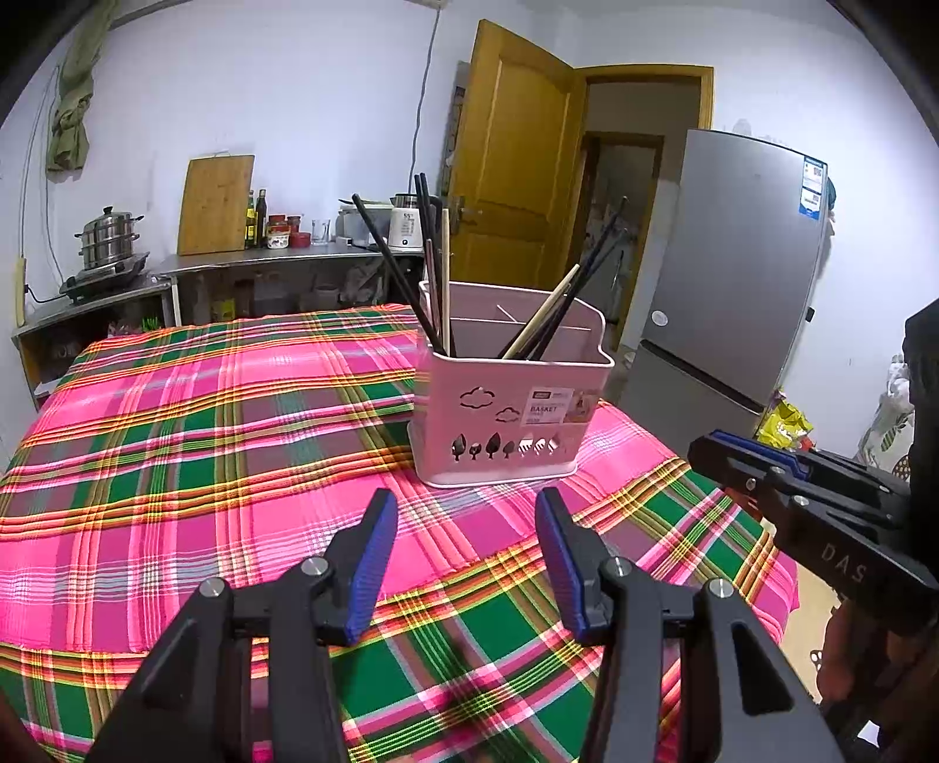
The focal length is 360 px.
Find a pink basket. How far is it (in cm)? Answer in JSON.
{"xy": [520, 417], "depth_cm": 26.7}
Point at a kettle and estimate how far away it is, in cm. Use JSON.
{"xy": [405, 236], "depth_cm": 129.0}
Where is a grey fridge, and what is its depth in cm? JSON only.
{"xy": [725, 321], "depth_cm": 82.7}
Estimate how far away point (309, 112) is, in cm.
111.4
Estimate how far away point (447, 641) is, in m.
0.17
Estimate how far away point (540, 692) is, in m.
0.14
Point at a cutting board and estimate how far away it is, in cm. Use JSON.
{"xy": [220, 181], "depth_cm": 102.9}
